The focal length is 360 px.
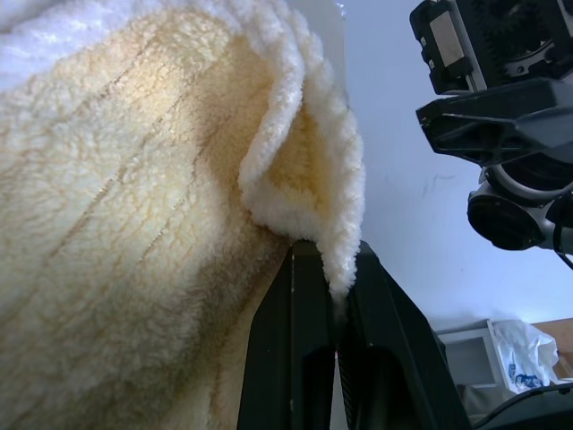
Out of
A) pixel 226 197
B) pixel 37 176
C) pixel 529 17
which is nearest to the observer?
pixel 37 176

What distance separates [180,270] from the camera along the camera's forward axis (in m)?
0.077

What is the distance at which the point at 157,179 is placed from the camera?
7.7 centimetres

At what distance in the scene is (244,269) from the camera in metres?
0.088

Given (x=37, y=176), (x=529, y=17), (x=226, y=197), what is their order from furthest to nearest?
(x=529, y=17)
(x=226, y=197)
(x=37, y=176)

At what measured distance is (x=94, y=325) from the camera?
2.56 inches

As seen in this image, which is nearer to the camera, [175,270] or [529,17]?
[175,270]

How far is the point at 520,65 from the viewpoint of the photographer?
0.414ft

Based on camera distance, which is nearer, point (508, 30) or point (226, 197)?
point (226, 197)

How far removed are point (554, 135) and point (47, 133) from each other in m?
0.128

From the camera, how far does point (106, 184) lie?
2.71 inches

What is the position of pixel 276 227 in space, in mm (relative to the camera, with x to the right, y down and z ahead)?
(-2, 3, 85)

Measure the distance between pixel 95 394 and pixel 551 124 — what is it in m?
0.129

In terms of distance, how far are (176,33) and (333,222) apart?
0.183 ft

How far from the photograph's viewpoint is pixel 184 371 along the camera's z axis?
75 millimetres

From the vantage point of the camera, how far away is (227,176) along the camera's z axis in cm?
8.6

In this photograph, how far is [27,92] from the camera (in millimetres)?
62

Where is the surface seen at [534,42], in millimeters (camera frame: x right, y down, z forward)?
(89, -62, 125)

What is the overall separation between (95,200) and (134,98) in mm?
24

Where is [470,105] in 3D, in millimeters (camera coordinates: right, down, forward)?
(50, -30, 94)

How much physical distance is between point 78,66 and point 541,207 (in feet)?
0.908

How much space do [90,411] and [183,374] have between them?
0.058 ft
